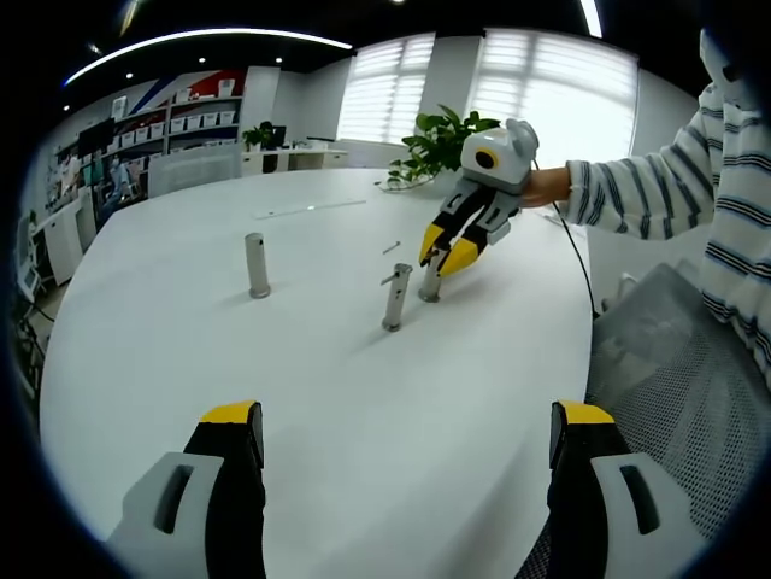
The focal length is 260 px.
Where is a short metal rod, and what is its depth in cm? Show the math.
Position in the image: (431, 282)
Opposite edges: (427, 302), (437, 248)
Size in pixels = √((437 - 427)² + (302 - 248)²) = 55 px
True size ≈ 6.1 cm
Depth = focal length × true size / size in pixels = 260 × 6.1 / 55 = 28.8 cm
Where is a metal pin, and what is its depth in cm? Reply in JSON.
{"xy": [255, 241], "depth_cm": 20.6}
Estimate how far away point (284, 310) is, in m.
0.229
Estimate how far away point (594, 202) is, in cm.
25.6
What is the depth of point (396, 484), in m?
0.119
